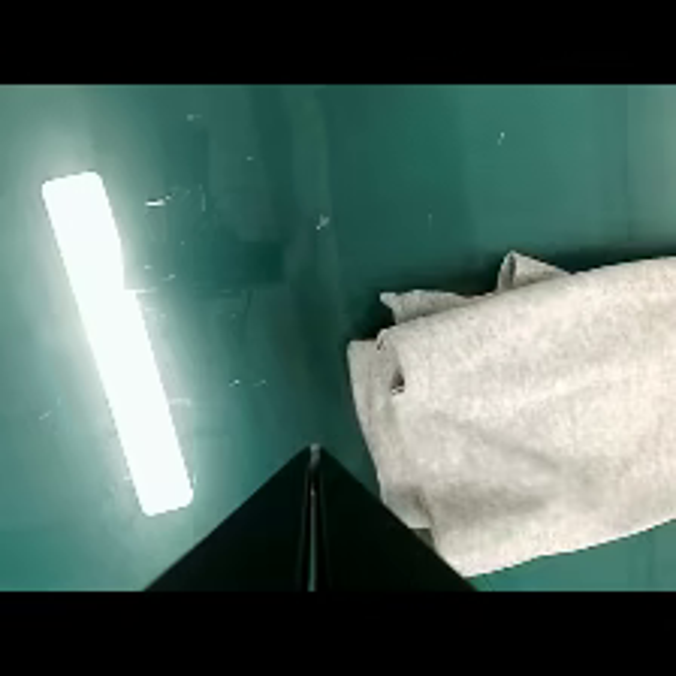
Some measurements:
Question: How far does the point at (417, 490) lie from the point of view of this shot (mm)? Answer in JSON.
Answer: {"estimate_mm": 368}

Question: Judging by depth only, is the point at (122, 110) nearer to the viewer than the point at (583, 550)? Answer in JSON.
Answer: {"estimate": true}

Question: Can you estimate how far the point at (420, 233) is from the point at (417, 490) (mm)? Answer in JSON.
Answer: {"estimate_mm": 130}

